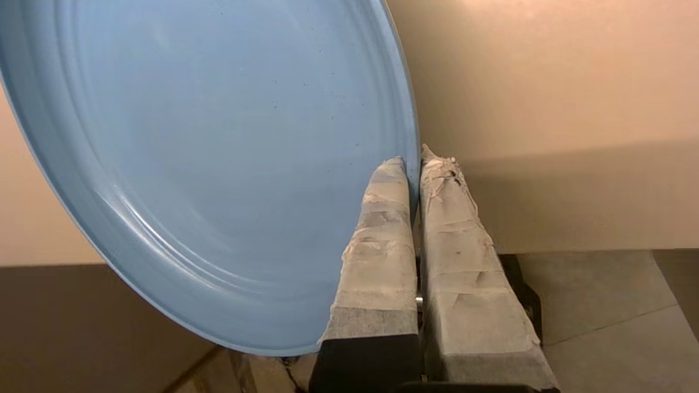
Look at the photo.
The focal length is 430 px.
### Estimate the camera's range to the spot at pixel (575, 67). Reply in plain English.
I'd say 0.16 m.

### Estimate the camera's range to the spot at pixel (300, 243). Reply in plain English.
It's about 0.19 m away.

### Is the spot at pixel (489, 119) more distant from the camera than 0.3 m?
No

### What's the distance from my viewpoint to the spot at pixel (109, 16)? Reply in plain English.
The camera is 0.18 m from the spot at pixel (109, 16).

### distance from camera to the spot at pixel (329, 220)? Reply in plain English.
It's about 0.18 m away.

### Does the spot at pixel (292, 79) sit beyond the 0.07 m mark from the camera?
Yes

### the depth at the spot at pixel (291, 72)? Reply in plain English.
I'd say 0.16 m.

